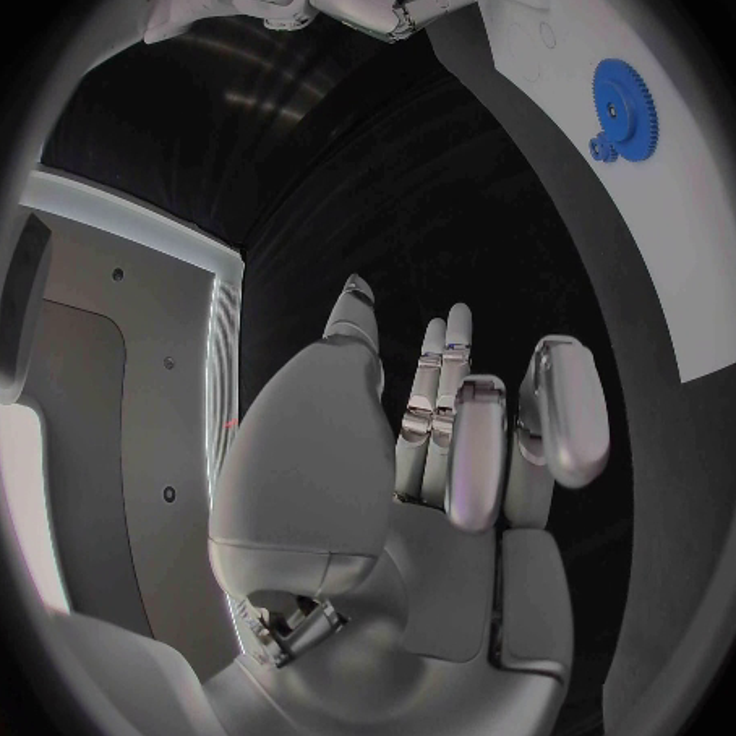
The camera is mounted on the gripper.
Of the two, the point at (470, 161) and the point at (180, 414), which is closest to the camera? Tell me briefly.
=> Closer: the point at (470, 161)
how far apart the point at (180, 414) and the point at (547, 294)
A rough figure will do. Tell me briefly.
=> About 1.64 metres.
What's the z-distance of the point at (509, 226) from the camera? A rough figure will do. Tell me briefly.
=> Roughly 0.42 metres.
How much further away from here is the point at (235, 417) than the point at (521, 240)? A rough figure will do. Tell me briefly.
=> 0.82 metres more distance.
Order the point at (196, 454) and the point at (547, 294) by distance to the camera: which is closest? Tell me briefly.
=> The point at (547, 294) is the nearer one.
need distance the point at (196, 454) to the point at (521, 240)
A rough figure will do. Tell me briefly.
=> Approximately 1.63 metres.
